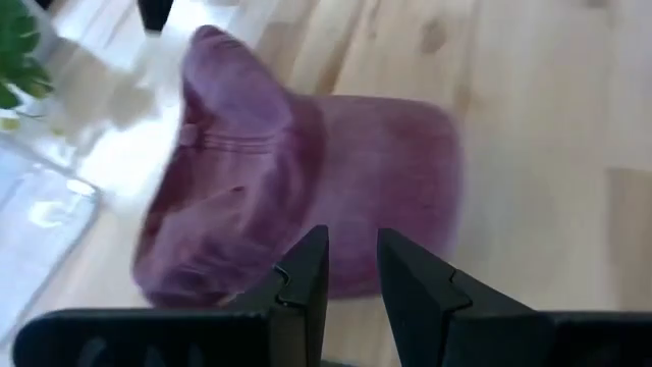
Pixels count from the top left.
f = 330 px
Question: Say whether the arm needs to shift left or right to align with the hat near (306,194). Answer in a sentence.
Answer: Relative to the end effector, the hat near (306,194) falls on the left.

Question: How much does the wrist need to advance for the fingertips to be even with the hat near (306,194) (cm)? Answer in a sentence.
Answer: Ignoring sideways offset, the hat near (306,194) is ahead of the fingertips along the approach axis by 8.8 cm.

